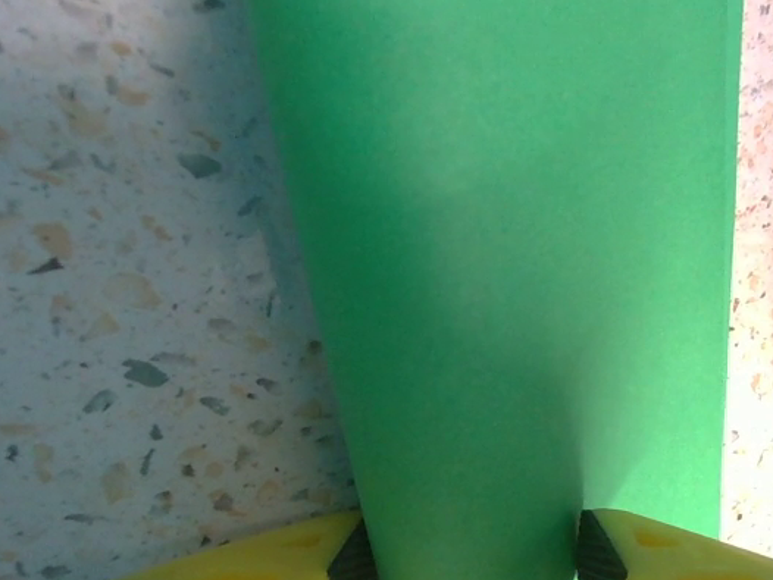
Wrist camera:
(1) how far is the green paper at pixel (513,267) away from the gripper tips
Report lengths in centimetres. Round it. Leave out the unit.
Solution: 4
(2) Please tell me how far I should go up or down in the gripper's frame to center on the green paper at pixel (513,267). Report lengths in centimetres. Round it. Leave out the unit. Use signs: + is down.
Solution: -4
